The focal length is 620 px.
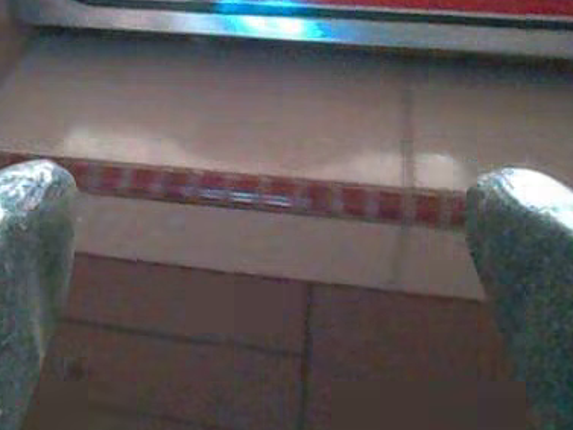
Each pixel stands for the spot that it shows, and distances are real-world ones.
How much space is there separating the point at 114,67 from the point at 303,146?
0.510 feet

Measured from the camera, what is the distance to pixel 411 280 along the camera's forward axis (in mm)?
368

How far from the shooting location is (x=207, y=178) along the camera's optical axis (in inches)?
13.43

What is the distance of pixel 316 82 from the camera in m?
0.399

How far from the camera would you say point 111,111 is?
0.379 m

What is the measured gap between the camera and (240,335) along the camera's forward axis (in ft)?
1.796

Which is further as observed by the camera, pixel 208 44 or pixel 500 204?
pixel 208 44

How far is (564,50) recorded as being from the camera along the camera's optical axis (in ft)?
1.214

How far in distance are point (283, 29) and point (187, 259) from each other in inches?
6.22

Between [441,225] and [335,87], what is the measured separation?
0.392 feet

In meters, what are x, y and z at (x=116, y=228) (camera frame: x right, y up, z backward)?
(-0.104, -0.008, -0.367)

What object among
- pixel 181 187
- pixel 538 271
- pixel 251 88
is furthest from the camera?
pixel 251 88

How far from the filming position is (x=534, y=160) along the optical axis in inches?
13.63

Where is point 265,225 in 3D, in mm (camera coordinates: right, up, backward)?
(-13, -5, -348)

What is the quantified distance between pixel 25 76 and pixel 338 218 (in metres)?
0.242

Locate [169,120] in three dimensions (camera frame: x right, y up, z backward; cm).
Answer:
(-7.3, 5.9, -37.3)

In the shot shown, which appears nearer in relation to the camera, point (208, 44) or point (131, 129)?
point (131, 129)

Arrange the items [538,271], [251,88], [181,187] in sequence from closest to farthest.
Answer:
[538,271] → [181,187] → [251,88]

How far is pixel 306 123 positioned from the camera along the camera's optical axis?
0.370 m

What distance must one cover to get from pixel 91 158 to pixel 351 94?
0.546 ft

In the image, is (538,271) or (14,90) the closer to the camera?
(538,271)

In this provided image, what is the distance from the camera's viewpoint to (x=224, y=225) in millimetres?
352
